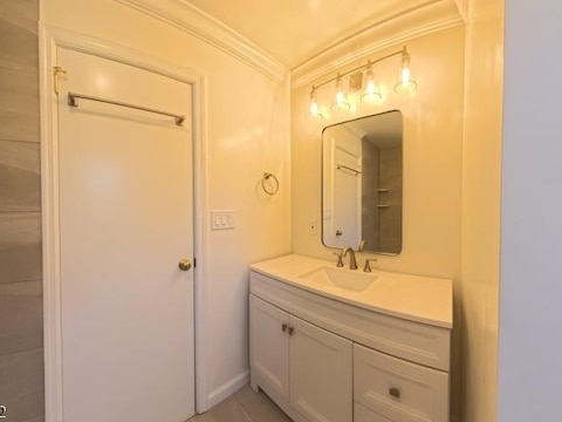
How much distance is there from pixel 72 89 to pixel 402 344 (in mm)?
1834

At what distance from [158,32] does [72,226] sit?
113 centimetres

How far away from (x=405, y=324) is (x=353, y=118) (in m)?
1.39

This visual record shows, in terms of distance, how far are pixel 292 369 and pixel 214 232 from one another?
95 cm

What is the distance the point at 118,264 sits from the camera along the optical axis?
4.90 ft

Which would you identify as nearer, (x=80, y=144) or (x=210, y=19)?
(x=80, y=144)

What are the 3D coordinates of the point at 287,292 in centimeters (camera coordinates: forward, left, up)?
(156, -6, -48)

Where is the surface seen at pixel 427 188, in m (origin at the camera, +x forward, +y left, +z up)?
(1.45, -0.88, 0.14)

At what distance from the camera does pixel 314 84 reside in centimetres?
208

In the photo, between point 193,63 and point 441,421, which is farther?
point 193,63

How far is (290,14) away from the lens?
1610 mm

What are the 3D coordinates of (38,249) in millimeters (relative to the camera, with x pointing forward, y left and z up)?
(1300, 1021, -164)

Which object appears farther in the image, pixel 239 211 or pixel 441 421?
pixel 239 211

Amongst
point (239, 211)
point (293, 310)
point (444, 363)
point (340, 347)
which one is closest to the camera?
point (444, 363)

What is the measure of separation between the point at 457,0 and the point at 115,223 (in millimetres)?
2084

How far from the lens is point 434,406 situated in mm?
910

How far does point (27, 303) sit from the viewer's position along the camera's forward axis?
1288 mm

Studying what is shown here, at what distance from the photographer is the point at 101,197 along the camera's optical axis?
4.74 ft

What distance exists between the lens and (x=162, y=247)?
162 centimetres

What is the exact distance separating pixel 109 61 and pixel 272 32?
983mm

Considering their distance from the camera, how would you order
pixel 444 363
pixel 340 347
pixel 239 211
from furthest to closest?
pixel 239 211 → pixel 340 347 → pixel 444 363

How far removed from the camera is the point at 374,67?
5.49 ft

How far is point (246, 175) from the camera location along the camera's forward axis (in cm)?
199
